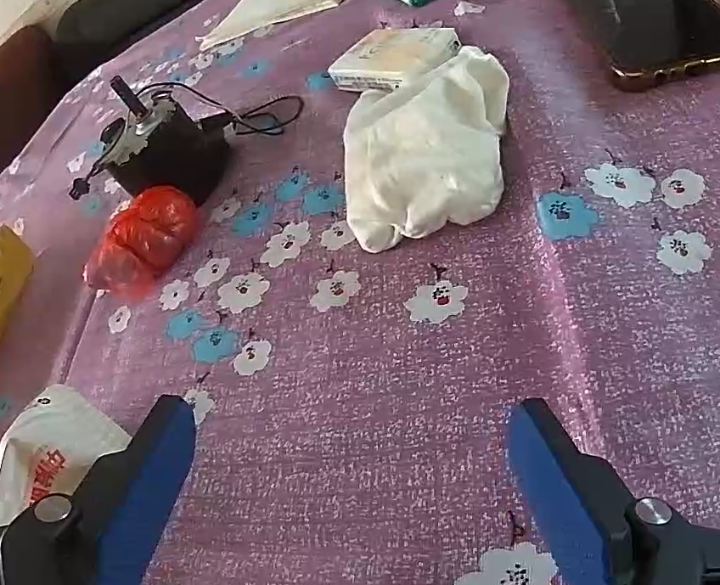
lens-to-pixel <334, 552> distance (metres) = 0.14
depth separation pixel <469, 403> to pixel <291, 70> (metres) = 0.20
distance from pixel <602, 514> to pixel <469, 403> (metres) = 0.08
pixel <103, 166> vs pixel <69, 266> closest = pixel <103, 166>
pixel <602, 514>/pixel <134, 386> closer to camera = pixel <602, 514>
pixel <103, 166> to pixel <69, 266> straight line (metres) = 0.10
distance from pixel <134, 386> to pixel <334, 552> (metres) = 0.13
